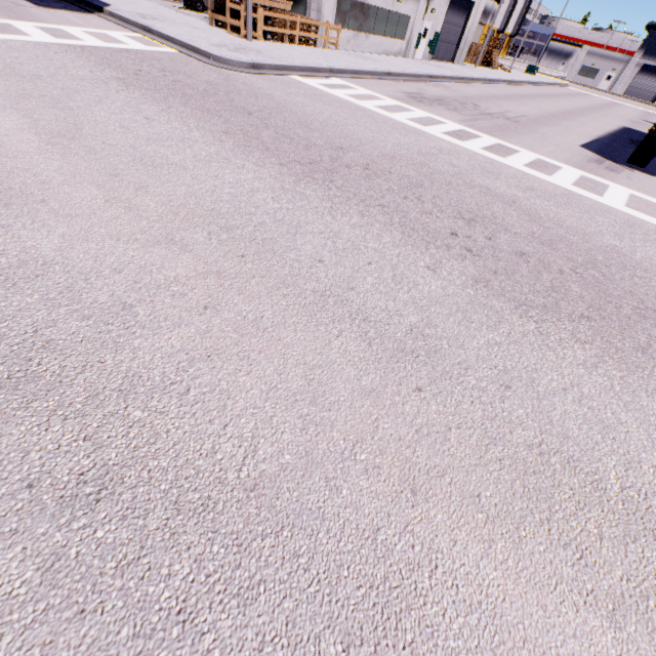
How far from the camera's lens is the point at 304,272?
157 inches

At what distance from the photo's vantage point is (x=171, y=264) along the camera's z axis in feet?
11.9

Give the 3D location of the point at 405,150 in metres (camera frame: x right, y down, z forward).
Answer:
(2.01, -4.63, 8.54)

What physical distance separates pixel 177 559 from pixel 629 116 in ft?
150

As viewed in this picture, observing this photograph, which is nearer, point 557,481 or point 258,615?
point 258,615

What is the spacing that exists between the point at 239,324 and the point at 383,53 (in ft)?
103

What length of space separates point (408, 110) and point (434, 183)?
7480mm

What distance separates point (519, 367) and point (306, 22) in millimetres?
22630

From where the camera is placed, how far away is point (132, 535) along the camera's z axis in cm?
188

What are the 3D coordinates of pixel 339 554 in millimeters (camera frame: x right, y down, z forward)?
(72, 1384, 2008)

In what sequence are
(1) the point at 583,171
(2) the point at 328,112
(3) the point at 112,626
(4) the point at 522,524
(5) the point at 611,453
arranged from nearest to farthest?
1. (3) the point at 112,626
2. (4) the point at 522,524
3. (5) the point at 611,453
4. (2) the point at 328,112
5. (1) the point at 583,171

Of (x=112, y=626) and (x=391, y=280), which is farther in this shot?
(x=391, y=280)

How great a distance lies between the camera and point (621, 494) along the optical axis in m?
2.65

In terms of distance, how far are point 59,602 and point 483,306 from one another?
4472 millimetres

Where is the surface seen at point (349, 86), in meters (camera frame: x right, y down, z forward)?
(0.88, -10.06, 13.67)

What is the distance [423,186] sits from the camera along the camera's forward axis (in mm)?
6887

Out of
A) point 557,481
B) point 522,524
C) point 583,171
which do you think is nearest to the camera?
point 522,524

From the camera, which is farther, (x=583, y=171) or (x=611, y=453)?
(x=583, y=171)

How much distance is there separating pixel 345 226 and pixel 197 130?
13.8 feet

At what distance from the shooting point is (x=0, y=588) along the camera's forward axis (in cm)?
164

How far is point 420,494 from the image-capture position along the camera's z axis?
2354 mm

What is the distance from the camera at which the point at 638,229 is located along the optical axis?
7.52m

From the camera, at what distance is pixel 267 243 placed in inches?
168
